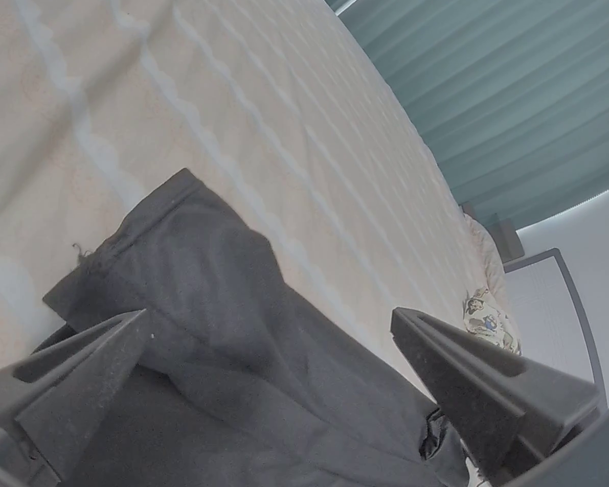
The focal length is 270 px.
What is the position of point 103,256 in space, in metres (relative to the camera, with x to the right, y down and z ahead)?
(-0.095, 0.010, 0.107)

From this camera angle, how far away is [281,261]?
0.209 m

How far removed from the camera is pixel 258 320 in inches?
6.45

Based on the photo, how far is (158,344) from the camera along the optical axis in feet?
0.390

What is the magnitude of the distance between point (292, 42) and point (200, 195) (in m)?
0.382

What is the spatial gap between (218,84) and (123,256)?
178mm

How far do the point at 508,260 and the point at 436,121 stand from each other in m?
0.957

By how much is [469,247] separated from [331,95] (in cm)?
95.1

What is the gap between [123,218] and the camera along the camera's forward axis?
12.2 cm

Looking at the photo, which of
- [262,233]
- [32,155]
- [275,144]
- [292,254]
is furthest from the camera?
[275,144]

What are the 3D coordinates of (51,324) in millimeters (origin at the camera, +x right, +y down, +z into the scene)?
(-107, 42, 86)

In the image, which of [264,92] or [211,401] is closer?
[211,401]

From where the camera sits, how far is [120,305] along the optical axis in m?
0.108

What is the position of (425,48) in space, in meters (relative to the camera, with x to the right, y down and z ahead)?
(0.672, -0.969, 1.095)

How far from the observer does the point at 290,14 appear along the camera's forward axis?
42.6cm

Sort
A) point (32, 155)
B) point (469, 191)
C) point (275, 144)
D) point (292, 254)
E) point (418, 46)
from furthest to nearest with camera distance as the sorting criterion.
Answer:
point (469, 191)
point (418, 46)
point (275, 144)
point (292, 254)
point (32, 155)

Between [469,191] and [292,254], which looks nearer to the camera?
[292,254]

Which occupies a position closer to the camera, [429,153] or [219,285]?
[219,285]

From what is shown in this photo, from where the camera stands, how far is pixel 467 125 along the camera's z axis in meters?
1.311

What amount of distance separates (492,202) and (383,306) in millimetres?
1765

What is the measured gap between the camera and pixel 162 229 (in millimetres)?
135

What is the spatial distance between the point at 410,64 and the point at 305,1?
87.3 centimetres

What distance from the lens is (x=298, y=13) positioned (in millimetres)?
470
